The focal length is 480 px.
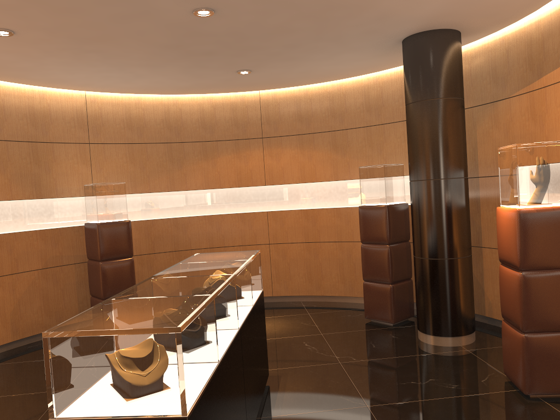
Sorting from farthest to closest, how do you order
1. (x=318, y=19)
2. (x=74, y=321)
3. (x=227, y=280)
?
(x=318, y=19) > (x=227, y=280) > (x=74, y=321)

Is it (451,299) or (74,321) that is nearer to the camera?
(74,321)

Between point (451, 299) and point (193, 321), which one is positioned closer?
point (193, 321)

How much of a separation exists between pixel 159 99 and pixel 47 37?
2887mm

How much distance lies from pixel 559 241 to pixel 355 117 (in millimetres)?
3855

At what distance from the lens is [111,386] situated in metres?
2.02

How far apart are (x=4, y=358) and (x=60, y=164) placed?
2538 mm

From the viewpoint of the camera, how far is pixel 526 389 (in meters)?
3.79

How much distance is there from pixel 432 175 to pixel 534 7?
1799 millimetres

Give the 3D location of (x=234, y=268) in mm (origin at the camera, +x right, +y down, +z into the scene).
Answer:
(-327, 417, 3470)

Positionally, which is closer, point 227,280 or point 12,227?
point 227,280

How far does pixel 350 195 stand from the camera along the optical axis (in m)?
7.19

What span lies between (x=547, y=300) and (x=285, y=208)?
437 centimetres

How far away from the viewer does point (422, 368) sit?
4.56 meters

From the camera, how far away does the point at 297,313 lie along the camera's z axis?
272 inches

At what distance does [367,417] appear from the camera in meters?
3.67

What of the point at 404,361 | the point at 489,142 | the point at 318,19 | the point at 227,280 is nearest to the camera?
the point at 227,280

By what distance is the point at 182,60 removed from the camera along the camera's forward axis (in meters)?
5.53

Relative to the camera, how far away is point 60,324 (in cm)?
217

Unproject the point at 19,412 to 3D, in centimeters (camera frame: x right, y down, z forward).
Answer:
(-224, 174, 418)

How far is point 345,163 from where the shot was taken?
7187 mm

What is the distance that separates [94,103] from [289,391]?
491cm

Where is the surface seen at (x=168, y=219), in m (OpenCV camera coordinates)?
(-1.71, 0.15, 7.42)
